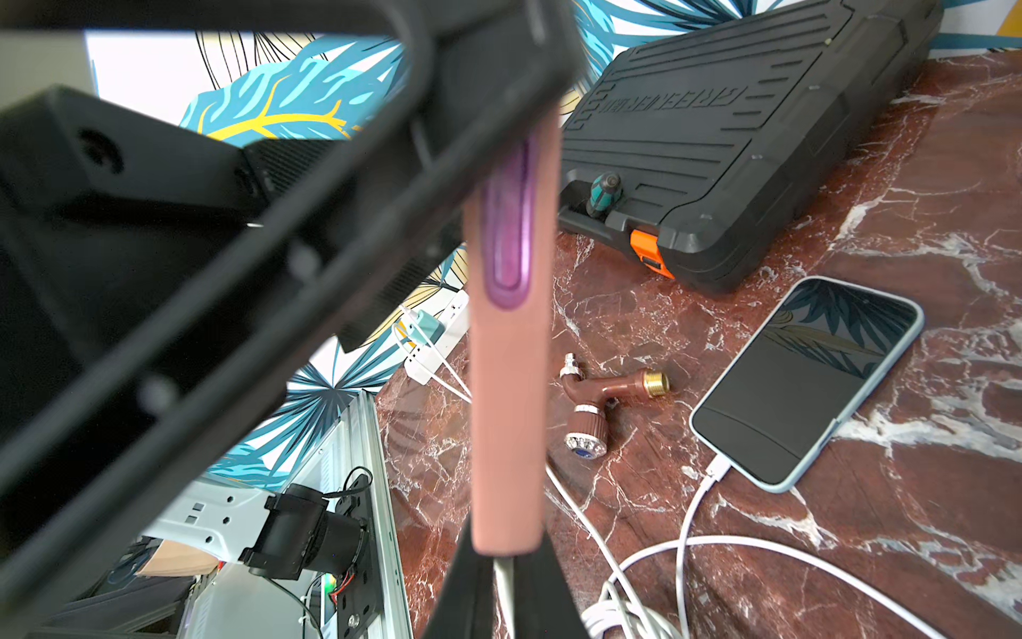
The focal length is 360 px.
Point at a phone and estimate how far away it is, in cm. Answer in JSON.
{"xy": [839, 331], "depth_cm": 25.6}
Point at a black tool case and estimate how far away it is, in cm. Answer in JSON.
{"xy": [725, 114], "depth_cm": 33.9}
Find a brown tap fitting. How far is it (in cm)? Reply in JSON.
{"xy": [647, 382], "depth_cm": 31.6}
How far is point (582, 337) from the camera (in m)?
0.424
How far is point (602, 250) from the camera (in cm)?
47.9
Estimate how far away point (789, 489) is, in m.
0.237
